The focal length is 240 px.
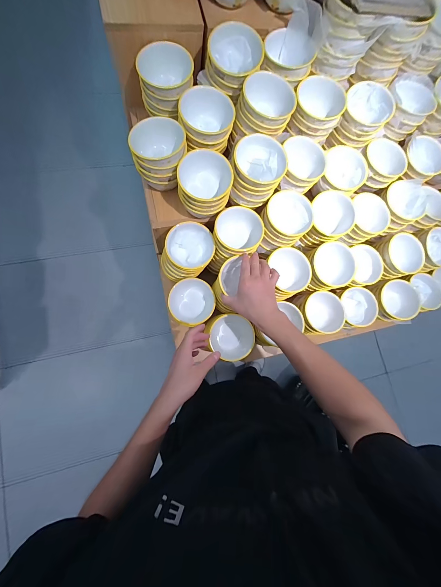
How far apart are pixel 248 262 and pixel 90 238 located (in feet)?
4.946

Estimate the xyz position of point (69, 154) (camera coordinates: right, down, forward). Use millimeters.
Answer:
(-1019, -937, 1640)

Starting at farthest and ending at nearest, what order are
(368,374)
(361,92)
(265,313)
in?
(368,374), (361,92), (265,313)

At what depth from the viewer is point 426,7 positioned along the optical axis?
1.615 feet

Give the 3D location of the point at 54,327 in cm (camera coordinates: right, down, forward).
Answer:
(-102.9, 21.2, 151.2)

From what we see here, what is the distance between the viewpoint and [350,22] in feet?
1.587

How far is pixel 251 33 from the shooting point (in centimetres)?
51.4

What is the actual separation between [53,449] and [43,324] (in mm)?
751

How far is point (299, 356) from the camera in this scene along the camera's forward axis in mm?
463

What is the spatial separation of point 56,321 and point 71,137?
123.6 cm

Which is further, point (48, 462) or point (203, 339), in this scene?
point (48, 462)

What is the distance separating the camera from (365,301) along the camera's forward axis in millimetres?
744

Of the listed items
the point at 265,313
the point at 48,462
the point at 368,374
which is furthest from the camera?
the point at 368,374

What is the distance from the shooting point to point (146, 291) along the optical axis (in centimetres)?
149.9

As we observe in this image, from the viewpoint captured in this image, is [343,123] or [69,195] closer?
[343,123]

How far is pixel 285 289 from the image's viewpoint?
2.112 feet

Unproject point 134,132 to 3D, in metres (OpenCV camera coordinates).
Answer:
(-0.182, -0.340, 0.513)

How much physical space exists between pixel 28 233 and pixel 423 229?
6.794ft

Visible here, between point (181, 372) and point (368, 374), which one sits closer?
point (181, 372)

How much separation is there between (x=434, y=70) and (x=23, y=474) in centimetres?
243.7

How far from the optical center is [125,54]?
0.528 metres

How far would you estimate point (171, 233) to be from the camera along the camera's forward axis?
0.583 metres

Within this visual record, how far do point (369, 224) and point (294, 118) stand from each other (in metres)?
0.330
